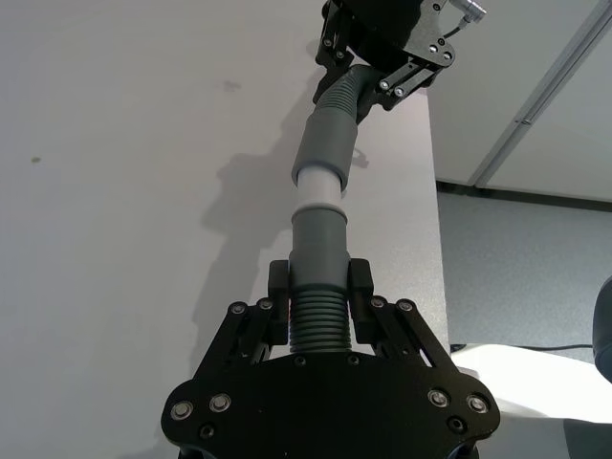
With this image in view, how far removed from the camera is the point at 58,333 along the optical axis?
0.208m

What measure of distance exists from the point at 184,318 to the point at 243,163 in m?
0.148

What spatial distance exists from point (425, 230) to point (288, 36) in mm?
300

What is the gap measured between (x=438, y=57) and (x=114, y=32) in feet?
1.125

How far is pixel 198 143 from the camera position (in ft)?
1.073

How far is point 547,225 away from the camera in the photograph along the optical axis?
175.9 centimetres

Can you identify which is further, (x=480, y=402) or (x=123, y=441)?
(x=123, y=441)

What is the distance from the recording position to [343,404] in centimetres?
10.9

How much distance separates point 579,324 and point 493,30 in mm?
1140

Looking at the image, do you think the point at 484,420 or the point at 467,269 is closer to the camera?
the point at 484,420

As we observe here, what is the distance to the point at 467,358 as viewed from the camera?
857 millimetres

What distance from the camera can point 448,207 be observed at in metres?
1.701

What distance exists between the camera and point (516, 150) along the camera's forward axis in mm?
1563

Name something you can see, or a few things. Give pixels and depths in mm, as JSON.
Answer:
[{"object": "hose", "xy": [317, 320], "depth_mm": 153}]

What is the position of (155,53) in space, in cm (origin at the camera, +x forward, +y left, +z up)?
(39.3, 15.8, 18.7)

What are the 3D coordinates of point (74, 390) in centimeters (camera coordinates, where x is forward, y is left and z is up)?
(19.3, 12.0, -8.3)

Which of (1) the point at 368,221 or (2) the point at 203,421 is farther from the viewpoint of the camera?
(1) the point at 368,221

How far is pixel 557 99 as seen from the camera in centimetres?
135.6
